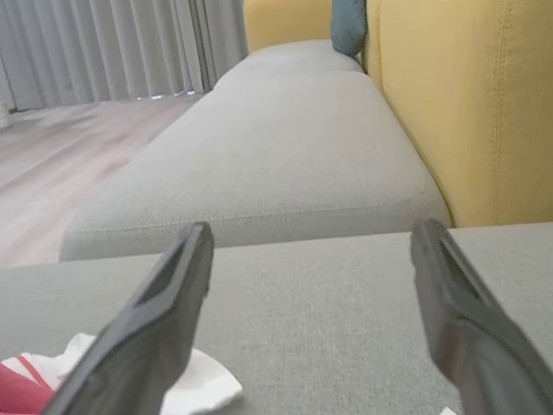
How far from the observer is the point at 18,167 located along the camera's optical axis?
2403 millimetres

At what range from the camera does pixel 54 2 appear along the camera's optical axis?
3713 mm

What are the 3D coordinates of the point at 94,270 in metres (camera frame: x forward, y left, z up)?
(0.494, 0.177, -0.062)

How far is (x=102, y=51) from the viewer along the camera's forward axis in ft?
12.513

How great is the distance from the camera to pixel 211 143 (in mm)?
893

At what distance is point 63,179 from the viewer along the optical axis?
2.111m

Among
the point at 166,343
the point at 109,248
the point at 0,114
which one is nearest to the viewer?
the point at 166,343

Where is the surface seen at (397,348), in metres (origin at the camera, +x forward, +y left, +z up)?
(0.307, -0.076, -0.089)

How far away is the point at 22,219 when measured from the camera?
1737mm

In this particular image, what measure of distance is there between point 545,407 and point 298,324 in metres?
0.288

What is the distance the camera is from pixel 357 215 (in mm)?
642

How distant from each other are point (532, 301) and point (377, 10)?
1447 mm

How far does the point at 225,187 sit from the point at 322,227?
0.523 feet

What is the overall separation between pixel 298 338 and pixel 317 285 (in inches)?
2.63

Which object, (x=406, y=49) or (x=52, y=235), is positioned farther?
(x=52, y=235)

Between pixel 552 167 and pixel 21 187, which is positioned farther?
pixel 21 187

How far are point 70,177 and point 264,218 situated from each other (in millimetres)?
1704

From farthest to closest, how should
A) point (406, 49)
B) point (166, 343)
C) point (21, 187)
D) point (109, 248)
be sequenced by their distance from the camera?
point (21, 187), point (406, 49), point (109, 248), point (166, 343)

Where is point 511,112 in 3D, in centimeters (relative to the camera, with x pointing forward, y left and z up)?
(52.8, -26.0, 10.5)

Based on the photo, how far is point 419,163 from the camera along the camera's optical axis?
768 mm

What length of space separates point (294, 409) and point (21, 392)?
14.3cm

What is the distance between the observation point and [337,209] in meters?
0.648

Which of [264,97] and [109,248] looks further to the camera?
[264,97]
